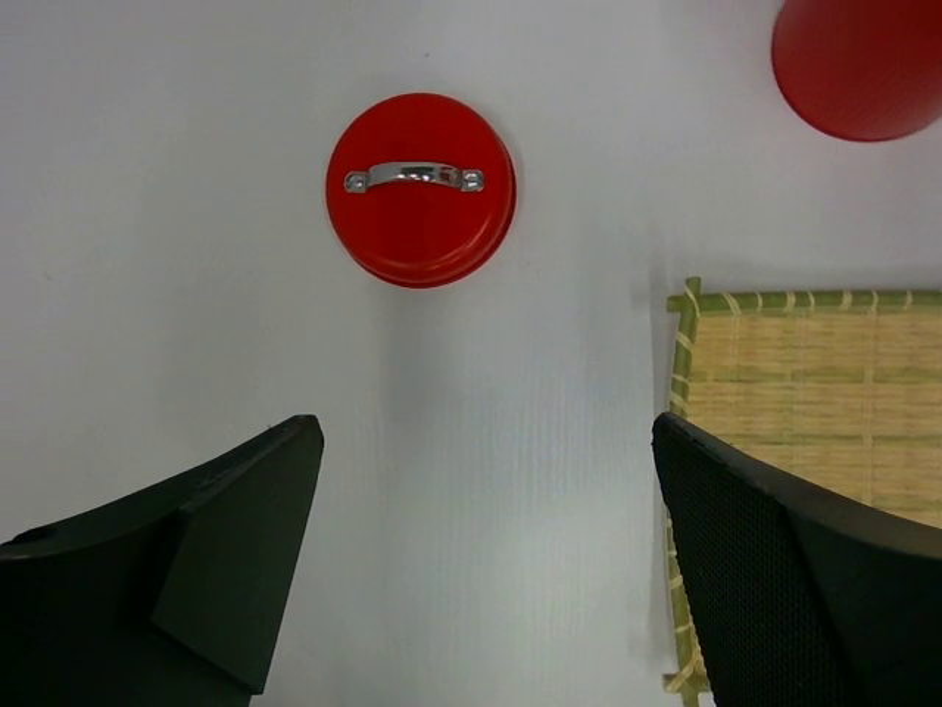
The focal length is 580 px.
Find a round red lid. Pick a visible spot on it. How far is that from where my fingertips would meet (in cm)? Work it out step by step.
Where the fingertips would meet: at (482, 428), depth ≈ 14.9 cm
Round red lid: at (420, 173), depth ≈ 29.7 cm
Forward = object depth - fingertip depth = 29.7 - 14.9 = 14.8 cm
Right of the fingertips ≈ -3.1 cm
Down from the fingertips ≈ -11.3 cm
Total distance = √(forward² + right² + down²) = √(14.8² + (-3.1)² + (-11.3)²) = 18.9 cm
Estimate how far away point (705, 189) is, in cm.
32.0
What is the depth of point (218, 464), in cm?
10.6
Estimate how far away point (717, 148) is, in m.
0.319
